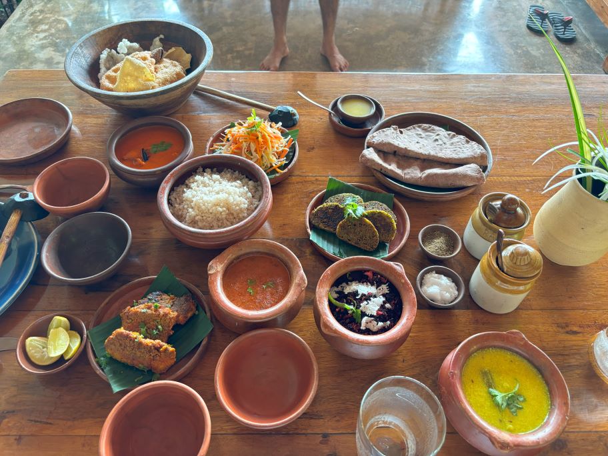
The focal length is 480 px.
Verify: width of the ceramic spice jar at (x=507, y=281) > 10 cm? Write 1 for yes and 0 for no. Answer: 0
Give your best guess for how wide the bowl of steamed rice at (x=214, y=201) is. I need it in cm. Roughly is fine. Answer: 17
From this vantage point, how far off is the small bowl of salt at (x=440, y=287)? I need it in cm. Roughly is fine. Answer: 69
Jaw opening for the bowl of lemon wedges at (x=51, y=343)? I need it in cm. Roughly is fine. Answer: 10
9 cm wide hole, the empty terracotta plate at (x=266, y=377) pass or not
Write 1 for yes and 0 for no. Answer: 0
